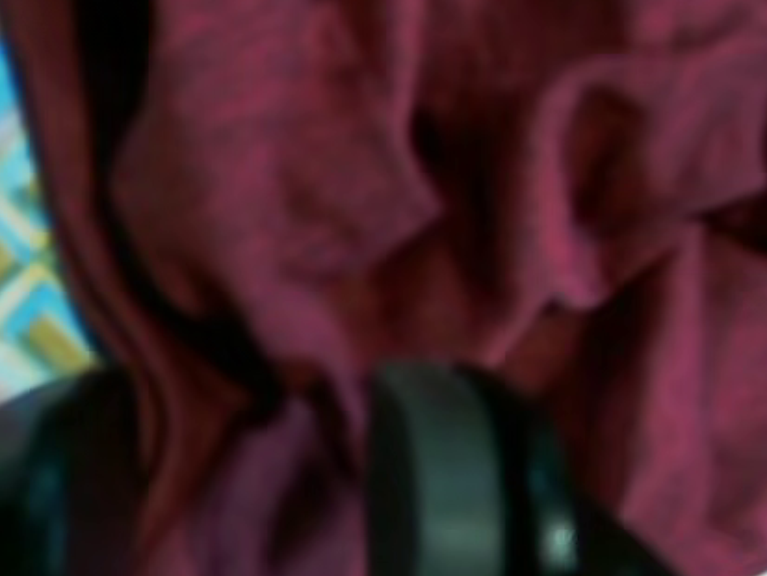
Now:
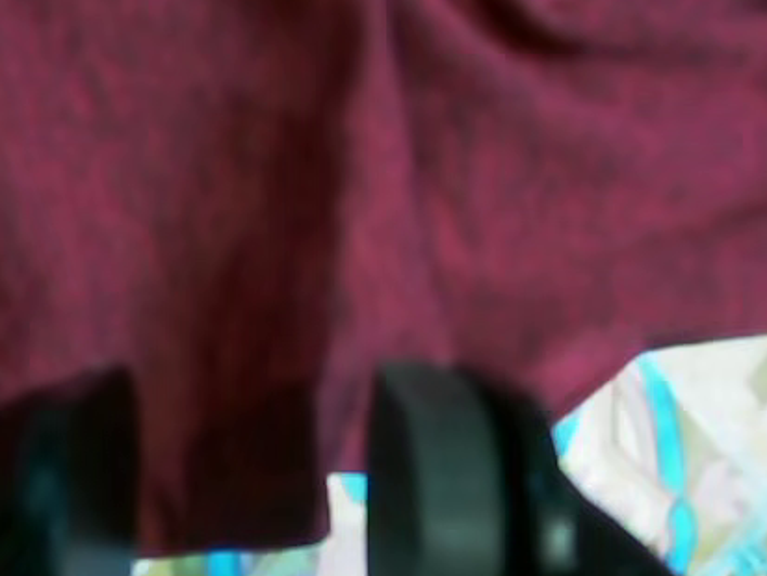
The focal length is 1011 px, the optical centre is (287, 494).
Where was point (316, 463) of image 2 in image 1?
hidden
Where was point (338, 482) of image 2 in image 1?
out of view
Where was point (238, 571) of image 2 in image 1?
out of view
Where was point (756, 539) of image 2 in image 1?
out of view
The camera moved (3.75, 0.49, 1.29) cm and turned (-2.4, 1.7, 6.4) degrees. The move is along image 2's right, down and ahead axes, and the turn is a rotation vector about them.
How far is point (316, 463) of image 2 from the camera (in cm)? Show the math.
Same point in image 1: hidden, so can't triangulate
Estimated depth ≈ 13.9 cm
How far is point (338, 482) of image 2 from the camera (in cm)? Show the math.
Same point in image 1: out of view, so can't triangulate
Estimated depth ≈ 14.6 cm
